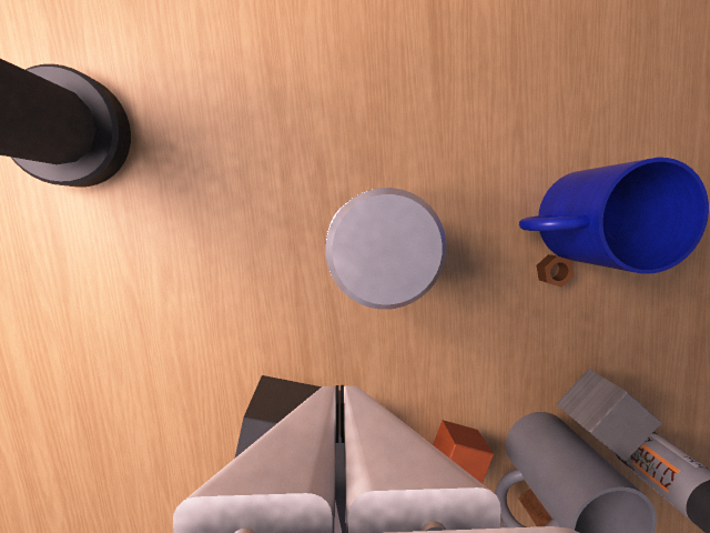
please estimate depth for the nut at pixel 563,271
Report lengths in mm.

328 millimetres

please estimate depth for the spot at pixel 275,287
Report lengths in mm.

320 millimetres

please estimate depth for the mug at pixel 635,215
Report lengths in mm.

315 millimetres

please estimate depth for the can at pixel 385,248
Report lengths in mm.

210 millimetres

please estimate depth for the block at pixel 464,448
Report lengths in mm.

313 millimetres

please estimate depth for the bottle at pixel 675,478
Report lengths in mm.

305 millimetres

What's the distance between the mug at pixel 635,215 and the spot at pixel 387,56? Report lengths in mm.

259 millimetres

Can you tell how far the spot at pixel 546,147 is from the camera? Report lengths in mm.

317 millimetres

